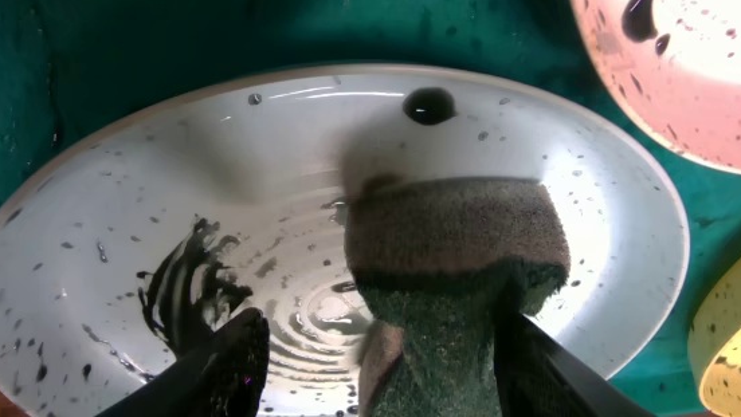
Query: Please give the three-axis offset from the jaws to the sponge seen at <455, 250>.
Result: Right: 16 millimetres, up: 19 millimetres, forward: 3 millimetres
